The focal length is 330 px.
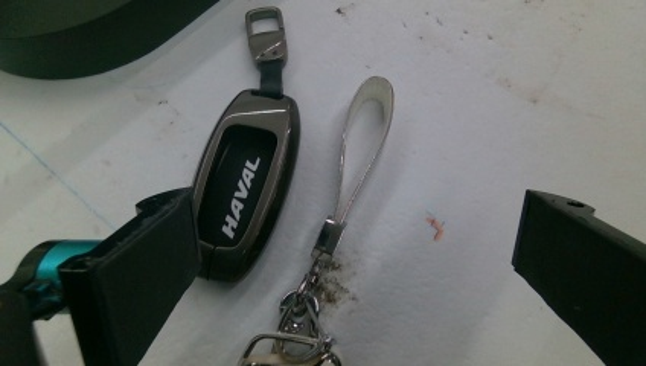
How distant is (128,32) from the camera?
0.17m

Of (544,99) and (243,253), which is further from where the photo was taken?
(544,99)

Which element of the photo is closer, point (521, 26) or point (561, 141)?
point (561, 141)

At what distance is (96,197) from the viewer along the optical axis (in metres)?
0.16

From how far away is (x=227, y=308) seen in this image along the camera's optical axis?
13.8 cm

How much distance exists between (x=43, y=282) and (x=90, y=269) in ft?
0.08

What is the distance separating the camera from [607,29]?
0.629 ft

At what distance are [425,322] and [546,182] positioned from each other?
90 millimetres

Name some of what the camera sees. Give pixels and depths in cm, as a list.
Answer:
- car key fob (247, 183): 14.4 cm
- metal clasp (300, 337): 12.5 cm

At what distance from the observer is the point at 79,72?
0.580 ft

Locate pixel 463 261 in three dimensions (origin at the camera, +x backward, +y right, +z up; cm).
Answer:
(-14.5, 6.2, -3.4)

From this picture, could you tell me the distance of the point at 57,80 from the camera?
7.10 inches

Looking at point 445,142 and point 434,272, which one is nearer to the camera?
point 434,272

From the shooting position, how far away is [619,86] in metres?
0.18

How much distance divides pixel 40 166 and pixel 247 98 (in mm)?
109

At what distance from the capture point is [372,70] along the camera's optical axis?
0.18 m

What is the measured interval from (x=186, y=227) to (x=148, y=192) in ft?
0.28

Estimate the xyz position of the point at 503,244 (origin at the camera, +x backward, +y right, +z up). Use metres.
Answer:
(-0.147, 0.081, -0.028)
